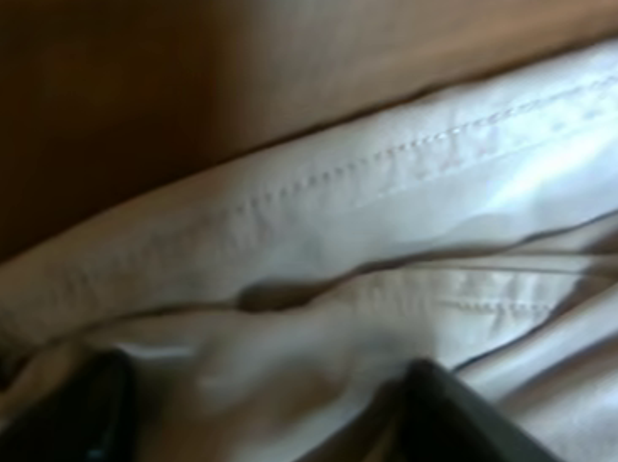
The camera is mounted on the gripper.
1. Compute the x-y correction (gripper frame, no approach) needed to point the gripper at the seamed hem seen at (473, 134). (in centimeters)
3.6 cm right / 3.8 cm up.
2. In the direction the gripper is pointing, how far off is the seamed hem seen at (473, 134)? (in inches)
0.8 in.
